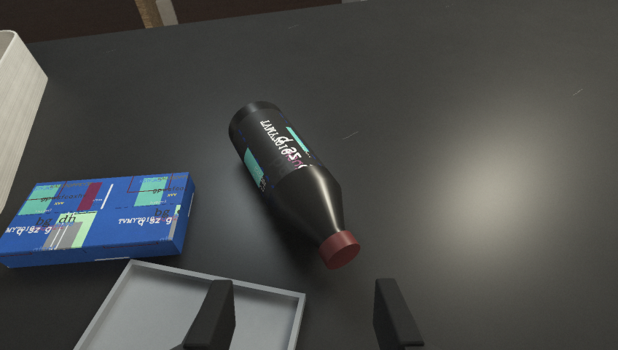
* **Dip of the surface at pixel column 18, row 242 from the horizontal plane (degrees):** 0 deg
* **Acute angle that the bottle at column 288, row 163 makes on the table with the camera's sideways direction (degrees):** 62 deg
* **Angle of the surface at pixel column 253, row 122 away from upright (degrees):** 71 deg
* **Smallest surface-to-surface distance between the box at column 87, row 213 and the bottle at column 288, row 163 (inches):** 2.0 inches
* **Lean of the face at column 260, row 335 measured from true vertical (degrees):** 90 deg
